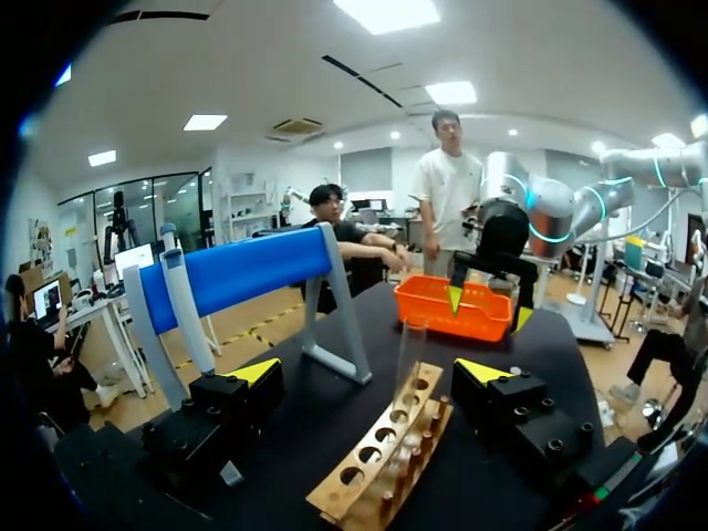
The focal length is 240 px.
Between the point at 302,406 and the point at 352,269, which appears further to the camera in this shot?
the point at 352,269

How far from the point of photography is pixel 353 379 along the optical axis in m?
0.397

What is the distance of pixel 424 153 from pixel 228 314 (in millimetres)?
5096

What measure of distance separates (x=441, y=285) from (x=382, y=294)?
0.214m

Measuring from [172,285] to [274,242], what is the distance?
14.6cm

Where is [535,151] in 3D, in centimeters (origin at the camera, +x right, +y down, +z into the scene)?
(366.7, -270.4, 349.9)

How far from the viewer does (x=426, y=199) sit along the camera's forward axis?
4.583ft

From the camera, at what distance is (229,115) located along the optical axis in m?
2.409

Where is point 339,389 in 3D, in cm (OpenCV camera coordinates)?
(-4.6, 19.8, 37.6)

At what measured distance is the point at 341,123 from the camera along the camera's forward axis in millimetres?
3559

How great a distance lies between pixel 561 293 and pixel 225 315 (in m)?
4.392

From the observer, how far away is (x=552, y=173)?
345.4 cm

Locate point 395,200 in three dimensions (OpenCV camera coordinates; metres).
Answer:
(0.750, -1.879, 5.569)

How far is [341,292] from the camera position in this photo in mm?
361

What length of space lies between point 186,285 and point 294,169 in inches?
223.75

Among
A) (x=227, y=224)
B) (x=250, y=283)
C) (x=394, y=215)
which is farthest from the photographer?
(x=394, y=215)

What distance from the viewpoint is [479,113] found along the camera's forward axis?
2.645 metres

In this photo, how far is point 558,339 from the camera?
44.1 cm

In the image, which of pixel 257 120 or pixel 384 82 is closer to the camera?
pixel 384 82

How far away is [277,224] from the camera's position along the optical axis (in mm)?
4842

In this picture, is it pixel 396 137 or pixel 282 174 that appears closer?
pixel 396 137

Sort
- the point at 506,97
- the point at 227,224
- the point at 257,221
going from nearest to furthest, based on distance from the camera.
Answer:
the point at 506,97 → the point at 227,224 → the point at 257,221

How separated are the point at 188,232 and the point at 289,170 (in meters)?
2.857
